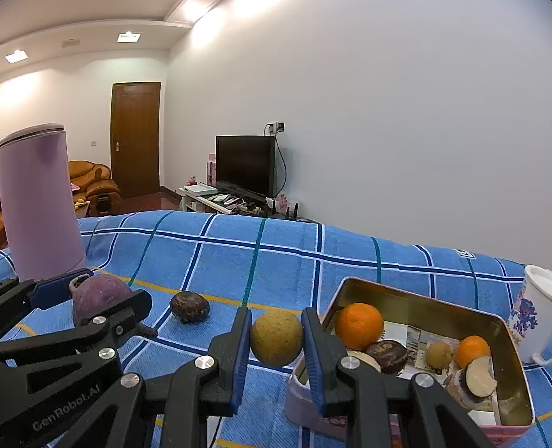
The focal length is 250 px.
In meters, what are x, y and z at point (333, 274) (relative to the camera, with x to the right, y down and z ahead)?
(0.070, 0.060, 0.290)

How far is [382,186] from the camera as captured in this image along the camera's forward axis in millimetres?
1258

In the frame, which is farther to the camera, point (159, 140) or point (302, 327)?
point (159, 140)

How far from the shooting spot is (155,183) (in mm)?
4147

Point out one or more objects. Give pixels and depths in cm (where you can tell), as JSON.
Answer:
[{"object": "yellow-brown round fruit", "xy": [278, 347], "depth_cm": 9.7}, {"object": "dark fruit", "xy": [387, 355], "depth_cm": 16.4}, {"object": "open pink tin", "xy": [433, 316], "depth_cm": 21.4}, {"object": "small tan fruit", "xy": [439, 353], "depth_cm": 16.9}, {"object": "white flowered mug", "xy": [542, 314]}]

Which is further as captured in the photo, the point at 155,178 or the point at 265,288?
the point at 155,178

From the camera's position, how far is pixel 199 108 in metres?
2.73

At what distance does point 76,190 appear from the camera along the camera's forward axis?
2.56m

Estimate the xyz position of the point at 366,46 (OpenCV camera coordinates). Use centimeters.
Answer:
(52.5, -106.7, 111.9)

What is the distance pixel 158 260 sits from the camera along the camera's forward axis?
30.6 centimetres

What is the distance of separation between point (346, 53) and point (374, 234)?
1.13 m

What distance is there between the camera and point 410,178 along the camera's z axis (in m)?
1.13

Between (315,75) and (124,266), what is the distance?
162.8cm

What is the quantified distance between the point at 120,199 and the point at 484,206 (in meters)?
3.65

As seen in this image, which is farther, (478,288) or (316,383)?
(478,288)

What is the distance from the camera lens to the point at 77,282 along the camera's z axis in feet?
0.43

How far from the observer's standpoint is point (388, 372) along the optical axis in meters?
0.15

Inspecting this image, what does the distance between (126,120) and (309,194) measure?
12.086 feet
